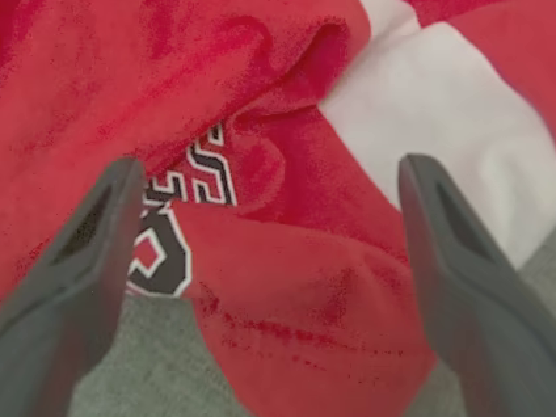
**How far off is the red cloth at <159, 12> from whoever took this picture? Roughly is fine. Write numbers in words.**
One hundred forty-three millimetres

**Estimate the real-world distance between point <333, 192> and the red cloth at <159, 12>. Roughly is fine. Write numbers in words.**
Fifty-seven millimetres

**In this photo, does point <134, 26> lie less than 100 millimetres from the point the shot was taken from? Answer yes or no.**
No

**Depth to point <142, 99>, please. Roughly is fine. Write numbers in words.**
One hundred forty millimetres

